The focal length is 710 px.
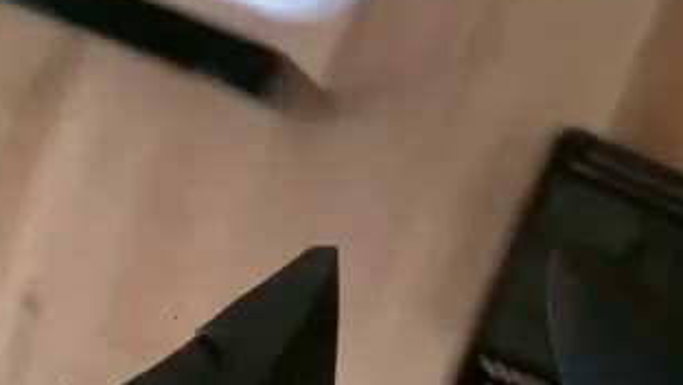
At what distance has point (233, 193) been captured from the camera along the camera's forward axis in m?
0.323

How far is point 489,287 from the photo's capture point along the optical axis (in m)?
0.318

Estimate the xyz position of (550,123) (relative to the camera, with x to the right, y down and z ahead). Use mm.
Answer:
(94, -31, 311)

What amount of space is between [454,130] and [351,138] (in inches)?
1.82

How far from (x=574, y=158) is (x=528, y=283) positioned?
59mm

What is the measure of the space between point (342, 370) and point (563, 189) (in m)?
0.129

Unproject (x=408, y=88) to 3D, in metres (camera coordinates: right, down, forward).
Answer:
(0.030, -0.047, 0.313)

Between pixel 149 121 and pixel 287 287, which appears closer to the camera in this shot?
pixel 287 287

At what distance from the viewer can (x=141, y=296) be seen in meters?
0.330

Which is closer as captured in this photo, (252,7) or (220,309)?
(252,7)

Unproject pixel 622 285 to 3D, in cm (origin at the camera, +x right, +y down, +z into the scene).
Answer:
(3.6, 1.2, 8.8)

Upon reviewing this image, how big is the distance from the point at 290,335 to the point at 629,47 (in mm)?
278

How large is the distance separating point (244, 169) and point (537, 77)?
0.137 metres

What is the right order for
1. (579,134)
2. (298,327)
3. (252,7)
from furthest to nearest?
(579,134) > (252,7) > (298,327)

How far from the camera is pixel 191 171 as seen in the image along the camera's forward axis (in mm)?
324

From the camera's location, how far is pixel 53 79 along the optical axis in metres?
0.327

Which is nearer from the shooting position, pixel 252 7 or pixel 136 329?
pixel 252 7

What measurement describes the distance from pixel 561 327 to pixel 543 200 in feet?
0.733

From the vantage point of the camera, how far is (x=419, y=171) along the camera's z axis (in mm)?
317

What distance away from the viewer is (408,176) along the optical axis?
31.7 cm

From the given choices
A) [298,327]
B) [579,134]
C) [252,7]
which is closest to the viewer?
[298,327]

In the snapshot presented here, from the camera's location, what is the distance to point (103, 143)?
32.7cm

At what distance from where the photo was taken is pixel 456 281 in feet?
1.052
